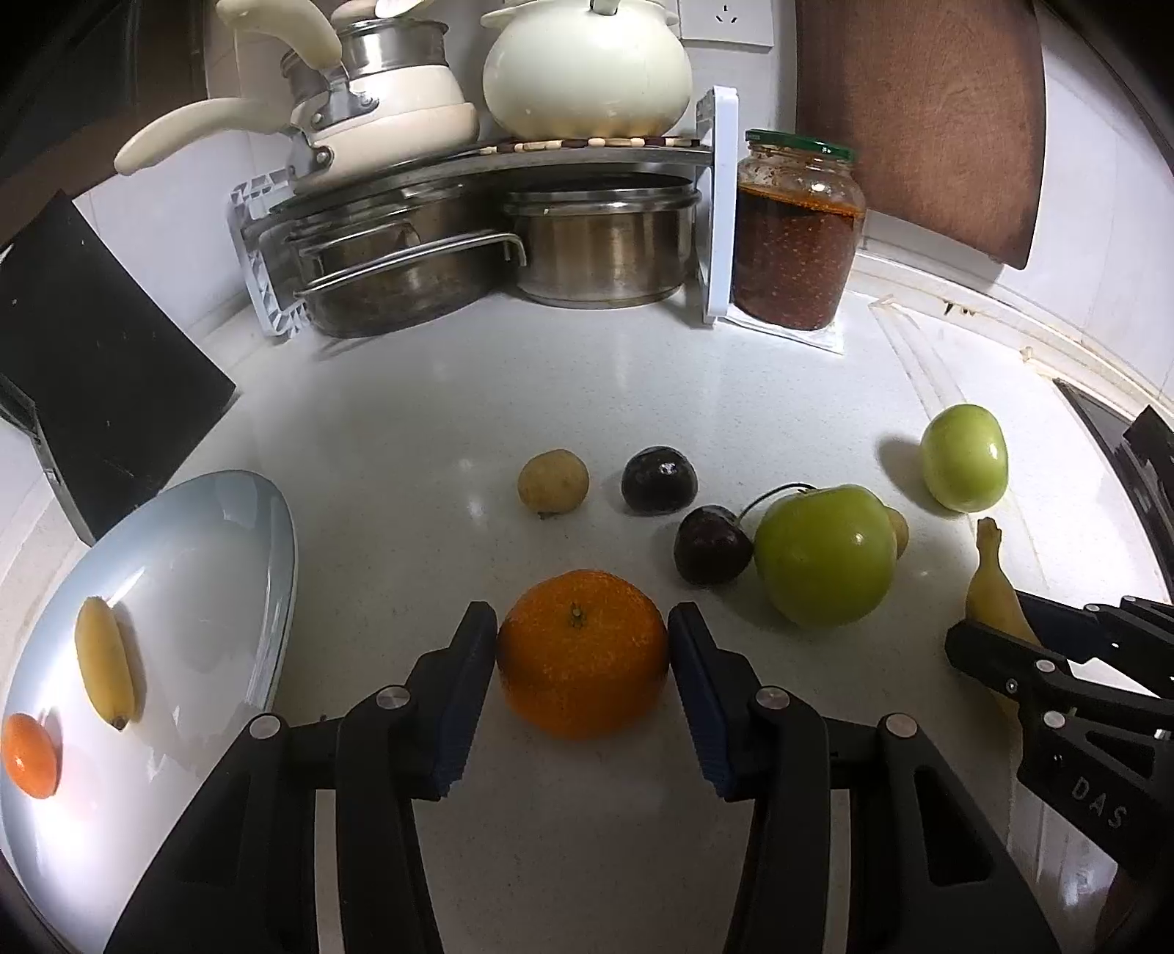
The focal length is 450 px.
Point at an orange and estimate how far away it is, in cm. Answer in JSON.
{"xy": [585, 641], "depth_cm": 10.1}
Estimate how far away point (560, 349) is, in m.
0.278
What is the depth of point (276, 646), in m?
0.119
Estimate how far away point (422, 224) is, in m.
0.275
